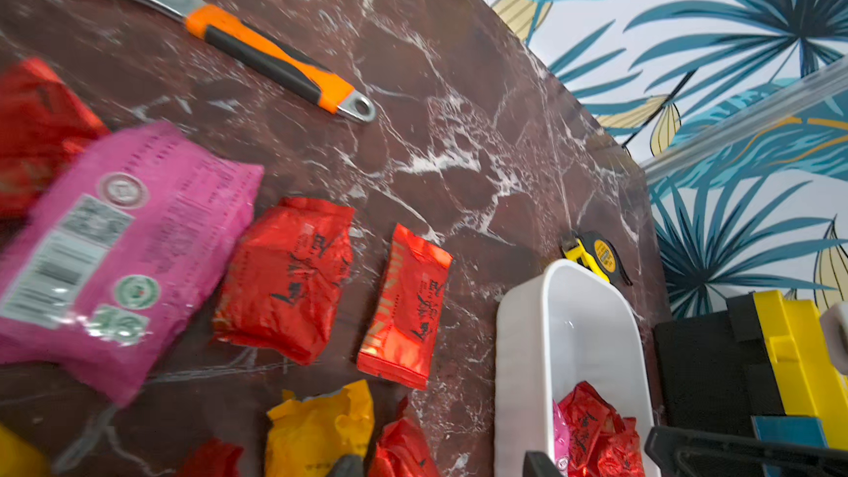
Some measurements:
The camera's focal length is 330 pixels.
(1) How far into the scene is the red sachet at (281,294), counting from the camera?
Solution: Maybe 165mm.
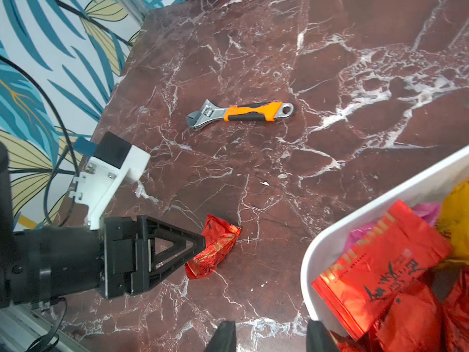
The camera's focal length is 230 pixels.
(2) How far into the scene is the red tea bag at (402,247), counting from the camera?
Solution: Maybe 194mm.
